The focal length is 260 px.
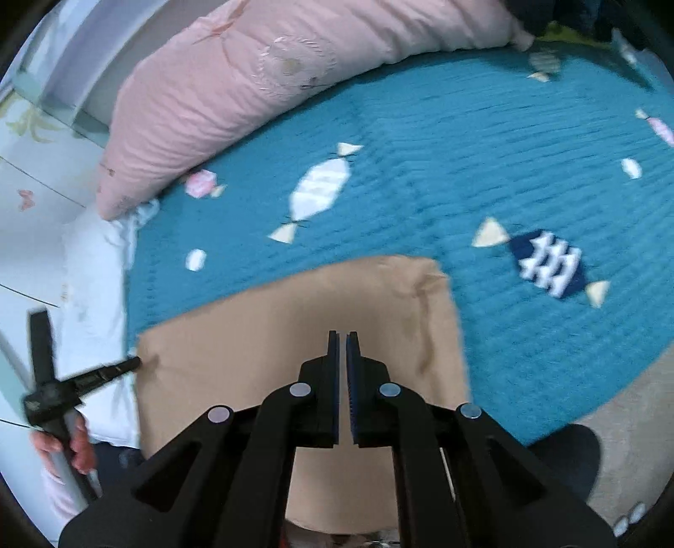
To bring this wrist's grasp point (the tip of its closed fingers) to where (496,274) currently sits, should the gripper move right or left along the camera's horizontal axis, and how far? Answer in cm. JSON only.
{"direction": "right", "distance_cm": 15.6}

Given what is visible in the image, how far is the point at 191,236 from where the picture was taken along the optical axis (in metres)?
0.428

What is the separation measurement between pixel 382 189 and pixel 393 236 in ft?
0.214

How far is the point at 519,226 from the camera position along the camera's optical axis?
0.709 ft

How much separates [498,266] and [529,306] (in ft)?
0.170

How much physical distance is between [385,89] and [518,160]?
0.241m

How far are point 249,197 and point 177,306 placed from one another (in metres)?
0.227

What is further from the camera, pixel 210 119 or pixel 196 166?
pixel 196 166

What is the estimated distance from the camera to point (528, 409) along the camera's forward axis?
0.558 ft

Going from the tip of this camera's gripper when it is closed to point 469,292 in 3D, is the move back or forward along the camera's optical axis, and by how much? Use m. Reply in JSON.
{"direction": "forward", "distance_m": 0.096}

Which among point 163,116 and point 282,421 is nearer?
point 282,421

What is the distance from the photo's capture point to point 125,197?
1.498 feet

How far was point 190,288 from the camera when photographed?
1.282ft

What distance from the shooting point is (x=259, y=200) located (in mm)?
377

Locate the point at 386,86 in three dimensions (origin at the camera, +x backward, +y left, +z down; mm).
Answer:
(-336, -85, -316)

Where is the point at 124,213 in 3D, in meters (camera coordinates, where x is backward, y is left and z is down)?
(-0.524, 0.579, -0.180)

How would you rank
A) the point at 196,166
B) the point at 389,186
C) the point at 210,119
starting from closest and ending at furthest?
the point at 389,186, the point at 210,119, the point at 196,166

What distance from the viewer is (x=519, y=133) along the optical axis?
231 mm

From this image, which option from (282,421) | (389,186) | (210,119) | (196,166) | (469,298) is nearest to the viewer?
(282,421)

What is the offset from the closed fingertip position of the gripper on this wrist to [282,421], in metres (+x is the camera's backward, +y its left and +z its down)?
(0.062, 0.017, 0.006)

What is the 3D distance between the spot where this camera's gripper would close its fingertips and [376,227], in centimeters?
18.8

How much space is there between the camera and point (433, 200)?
0.864 feet

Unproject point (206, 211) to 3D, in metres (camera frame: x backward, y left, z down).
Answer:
(-0.428, 0.239, -0.124)

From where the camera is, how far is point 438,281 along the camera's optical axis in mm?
216

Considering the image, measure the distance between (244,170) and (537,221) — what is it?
447 millimetres

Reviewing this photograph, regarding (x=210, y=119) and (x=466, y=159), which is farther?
(x=210, y=119)

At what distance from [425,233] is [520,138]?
0.193 m
